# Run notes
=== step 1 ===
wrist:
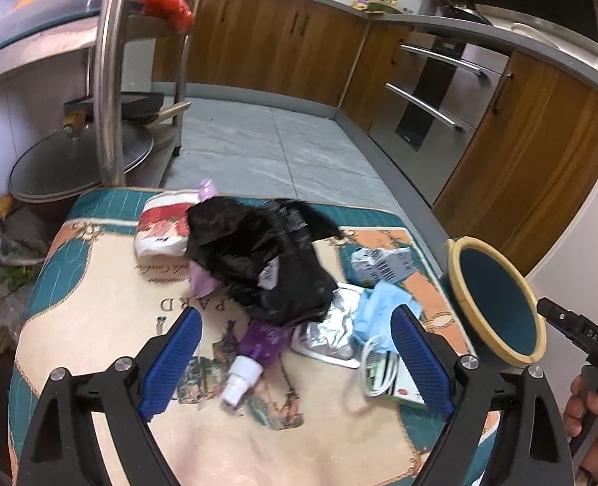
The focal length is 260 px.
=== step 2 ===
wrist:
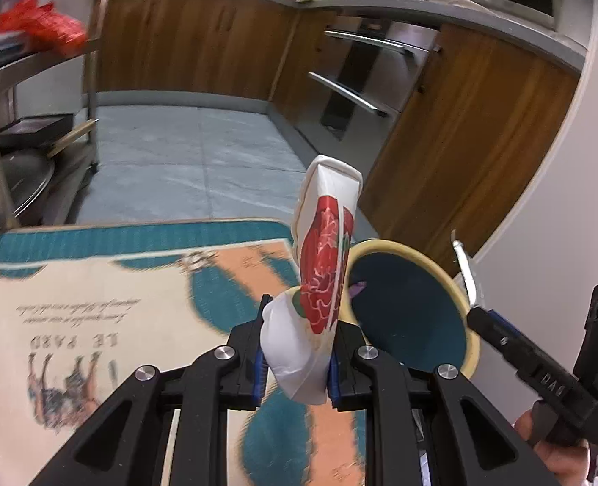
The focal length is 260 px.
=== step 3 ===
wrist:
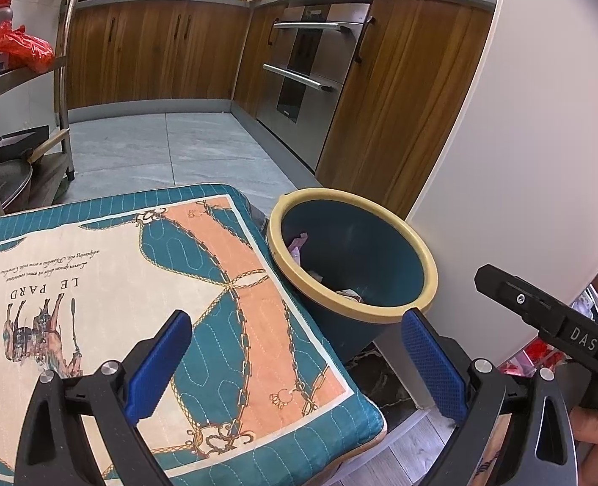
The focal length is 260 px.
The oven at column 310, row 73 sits 78 cm from the camera.
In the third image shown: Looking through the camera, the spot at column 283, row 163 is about 103 cm away.
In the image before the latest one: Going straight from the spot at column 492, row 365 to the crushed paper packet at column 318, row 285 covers 45 cm.
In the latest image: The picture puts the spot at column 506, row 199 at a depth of 28 cm.
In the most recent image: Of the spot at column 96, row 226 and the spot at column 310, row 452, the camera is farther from the spot at column 96, row 226.
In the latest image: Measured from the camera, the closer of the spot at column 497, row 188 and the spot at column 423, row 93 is the spot at column 497, row 188.
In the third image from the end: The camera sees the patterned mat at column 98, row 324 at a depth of 17 cm.
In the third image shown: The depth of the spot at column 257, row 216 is 50 cm.
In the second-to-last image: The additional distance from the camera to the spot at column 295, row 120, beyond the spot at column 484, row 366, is 86 cm.
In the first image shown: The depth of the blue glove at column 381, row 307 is 24 cm.
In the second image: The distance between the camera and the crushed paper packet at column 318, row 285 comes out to 8 cm.
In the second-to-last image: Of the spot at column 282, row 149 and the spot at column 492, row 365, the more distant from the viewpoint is the spot at column 282, row 149.
